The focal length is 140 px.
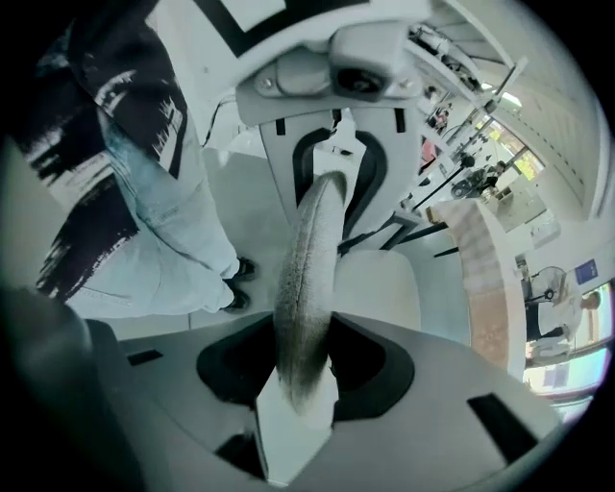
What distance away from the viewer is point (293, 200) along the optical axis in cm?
14.5

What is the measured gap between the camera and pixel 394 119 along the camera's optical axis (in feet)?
0.260

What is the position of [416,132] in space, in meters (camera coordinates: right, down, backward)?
(0.085, -0.086, -0.080)

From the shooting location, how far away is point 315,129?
0.093m

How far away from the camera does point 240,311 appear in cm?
84.3

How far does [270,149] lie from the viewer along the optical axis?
109mm

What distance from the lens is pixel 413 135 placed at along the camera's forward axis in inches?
3.25

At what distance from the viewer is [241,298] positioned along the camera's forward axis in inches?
31.23

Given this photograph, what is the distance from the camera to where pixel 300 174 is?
13.0cm

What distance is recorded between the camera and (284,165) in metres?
0.120
